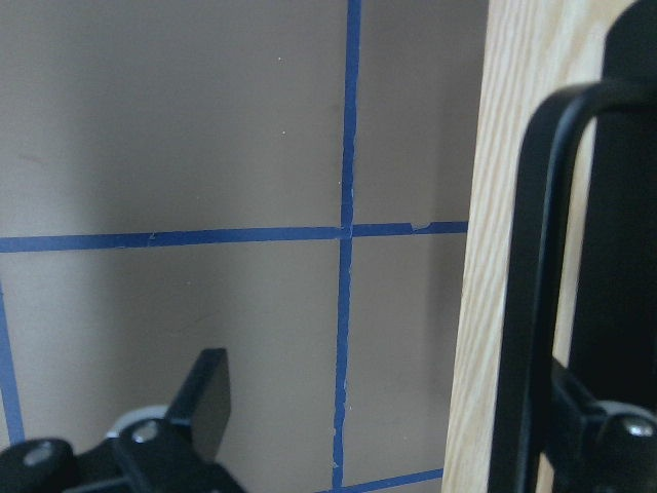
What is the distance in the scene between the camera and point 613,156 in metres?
0.136

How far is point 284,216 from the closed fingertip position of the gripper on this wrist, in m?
0.208

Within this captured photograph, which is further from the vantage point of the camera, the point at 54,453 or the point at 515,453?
the point at 515,453

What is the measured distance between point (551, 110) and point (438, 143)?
0.851 ft

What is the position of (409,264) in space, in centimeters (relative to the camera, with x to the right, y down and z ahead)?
(5.9, 1.6, 39.0)

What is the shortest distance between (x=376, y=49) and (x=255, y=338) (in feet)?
0.757

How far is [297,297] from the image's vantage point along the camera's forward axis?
0.370m

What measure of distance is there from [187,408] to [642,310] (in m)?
0.124

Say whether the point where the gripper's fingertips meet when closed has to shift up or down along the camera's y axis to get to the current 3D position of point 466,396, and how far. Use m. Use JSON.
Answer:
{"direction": "down", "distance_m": 0.030}

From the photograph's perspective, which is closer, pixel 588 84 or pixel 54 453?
pixel 54 453

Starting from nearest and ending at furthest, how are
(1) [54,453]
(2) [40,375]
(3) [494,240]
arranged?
(1) [54,453] → (3) [494,240] → (2) [40,375]

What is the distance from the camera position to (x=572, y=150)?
0.368 feet

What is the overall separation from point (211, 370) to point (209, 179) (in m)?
0.224

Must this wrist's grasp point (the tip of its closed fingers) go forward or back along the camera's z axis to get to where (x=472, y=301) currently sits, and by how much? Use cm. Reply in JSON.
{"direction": "forward", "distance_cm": 4.8}

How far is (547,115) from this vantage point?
0.117 m

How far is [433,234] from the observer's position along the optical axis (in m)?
0.389

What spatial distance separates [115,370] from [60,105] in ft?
0.604

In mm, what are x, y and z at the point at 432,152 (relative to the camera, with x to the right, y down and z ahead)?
(74, -71, 371)

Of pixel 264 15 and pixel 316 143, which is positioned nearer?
pixel 264 15

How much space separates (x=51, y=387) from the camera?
0.337 m

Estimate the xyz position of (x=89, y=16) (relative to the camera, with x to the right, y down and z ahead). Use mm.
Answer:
(-149, -138, 289)

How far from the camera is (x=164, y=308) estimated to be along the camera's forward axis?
345 mm

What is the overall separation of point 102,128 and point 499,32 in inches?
9.65

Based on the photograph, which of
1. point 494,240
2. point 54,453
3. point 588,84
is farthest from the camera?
point 494,240

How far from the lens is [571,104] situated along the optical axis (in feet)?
0.373

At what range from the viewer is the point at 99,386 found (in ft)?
1.134

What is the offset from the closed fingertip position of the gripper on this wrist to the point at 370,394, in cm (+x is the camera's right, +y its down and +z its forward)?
(1.7, 9.0, 25.2)
